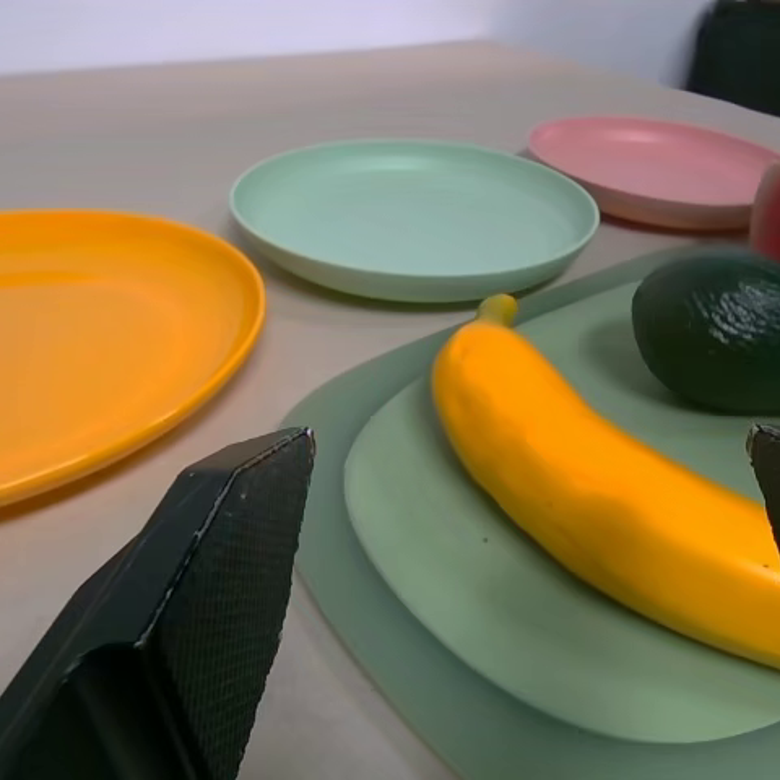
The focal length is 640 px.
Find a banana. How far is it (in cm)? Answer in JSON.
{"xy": [663, 540], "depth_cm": 15.3}
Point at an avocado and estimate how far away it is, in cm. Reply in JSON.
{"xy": [736, 332], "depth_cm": 21.4}
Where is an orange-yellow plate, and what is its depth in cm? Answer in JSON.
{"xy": [104, 324], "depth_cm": 25.8}
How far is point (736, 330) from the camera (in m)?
0.21
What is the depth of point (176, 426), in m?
0.21
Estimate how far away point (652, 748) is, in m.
0.14
